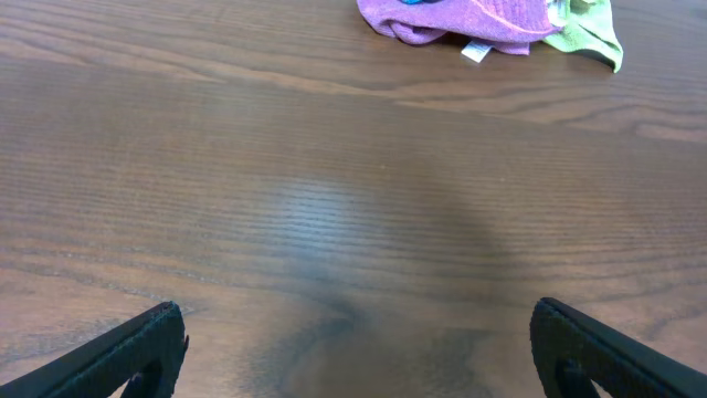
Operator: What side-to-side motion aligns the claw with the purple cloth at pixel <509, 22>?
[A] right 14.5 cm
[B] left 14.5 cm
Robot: [A]
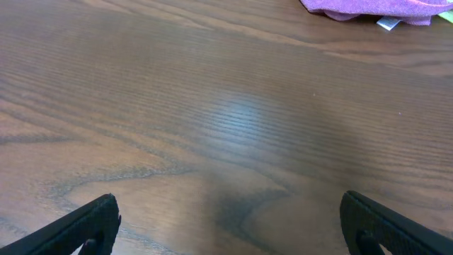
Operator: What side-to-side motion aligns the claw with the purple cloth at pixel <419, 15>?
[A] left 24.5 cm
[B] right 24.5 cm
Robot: [B]
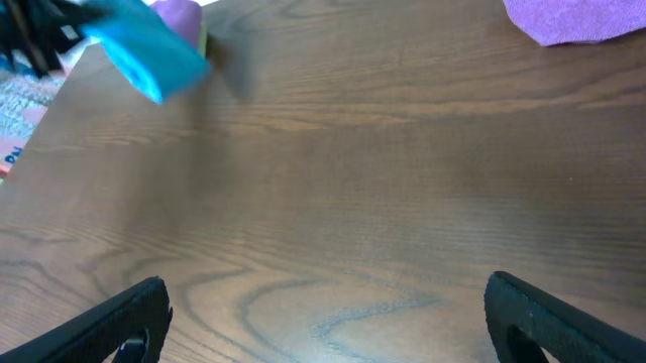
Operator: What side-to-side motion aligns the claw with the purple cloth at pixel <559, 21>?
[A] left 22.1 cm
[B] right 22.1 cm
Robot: [B]
